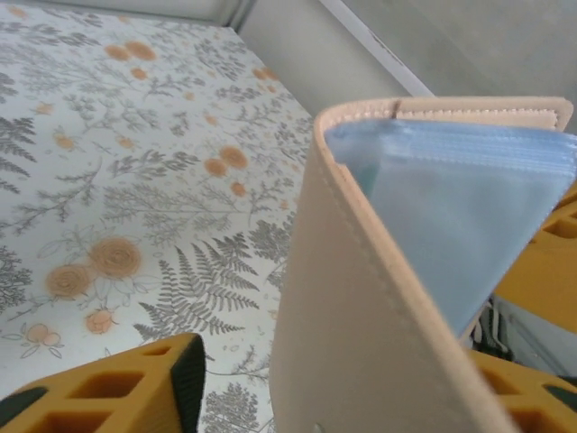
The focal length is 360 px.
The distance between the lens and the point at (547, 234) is 12 cm.
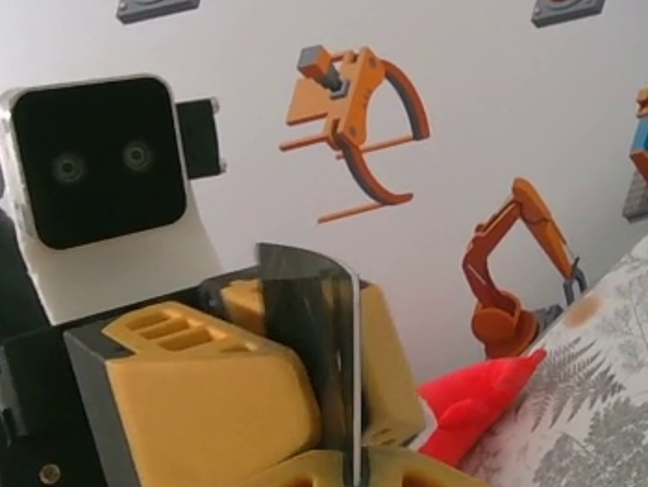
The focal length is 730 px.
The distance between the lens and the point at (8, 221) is 26 cm.
